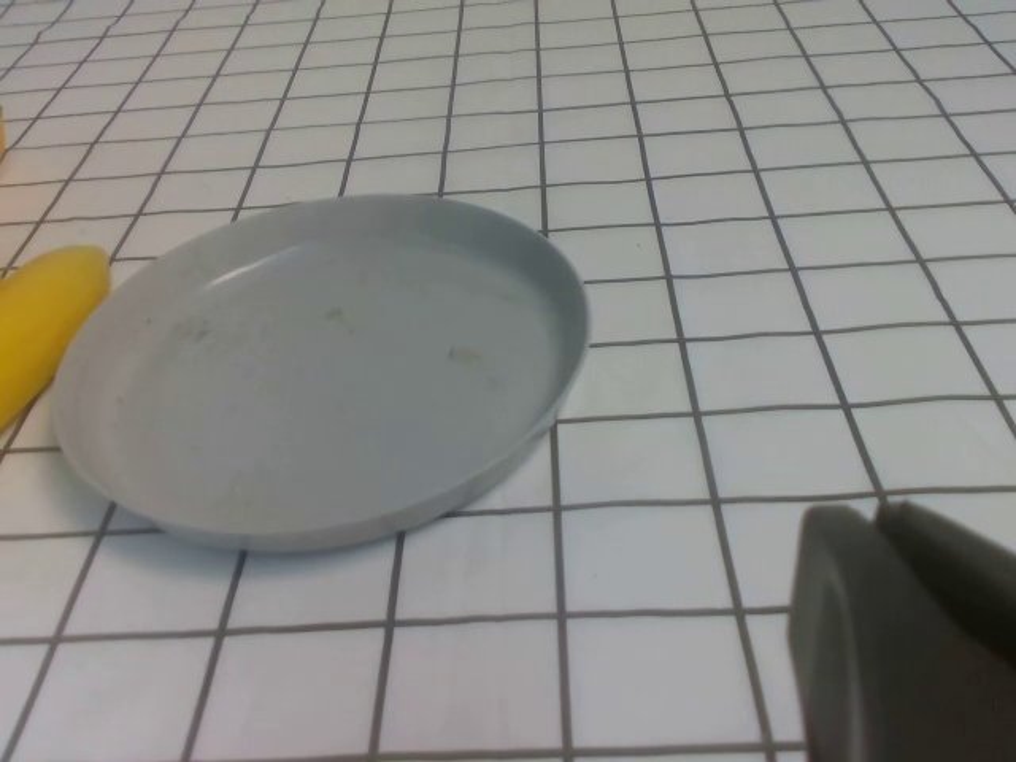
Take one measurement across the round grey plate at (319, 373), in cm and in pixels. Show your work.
Physical span ≈ 17.6 cm
Opposite edges: (53, 408), (586, 342)
Span in pixels = √((586 - 53)² + (408 - 342)²) = 537 px
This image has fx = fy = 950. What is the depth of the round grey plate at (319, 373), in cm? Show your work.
Depth = focal length · physical span / span in pixels = 950 · 17.6 / 537 = 31.1 cm
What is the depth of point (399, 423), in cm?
31.3
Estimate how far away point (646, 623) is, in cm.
25.2
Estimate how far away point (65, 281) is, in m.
0.356
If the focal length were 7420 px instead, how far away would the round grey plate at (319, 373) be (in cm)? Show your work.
Depth = focal length · physical span / span in pixels = 7420 · 17.6 / 537 = 243.2 cm
